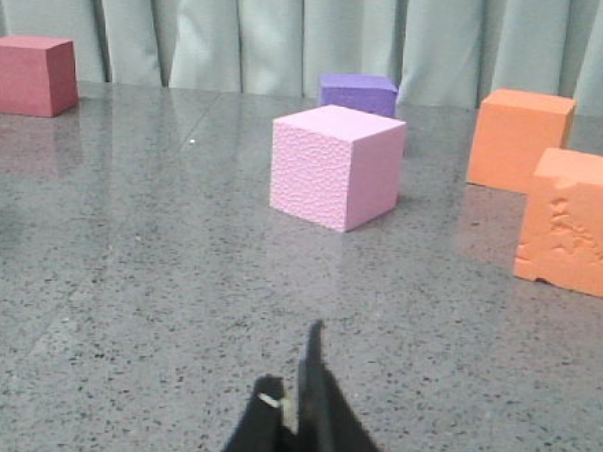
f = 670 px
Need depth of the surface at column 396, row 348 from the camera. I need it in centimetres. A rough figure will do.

~30 centimetres

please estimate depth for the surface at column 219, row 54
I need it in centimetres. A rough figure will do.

~74 centimetres

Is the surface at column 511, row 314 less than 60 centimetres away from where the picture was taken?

yes

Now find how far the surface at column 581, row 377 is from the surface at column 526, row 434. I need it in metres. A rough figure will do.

~0.05 metres

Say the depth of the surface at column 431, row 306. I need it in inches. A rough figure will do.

~13 inches

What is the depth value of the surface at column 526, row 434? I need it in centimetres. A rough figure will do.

~25 centimetres

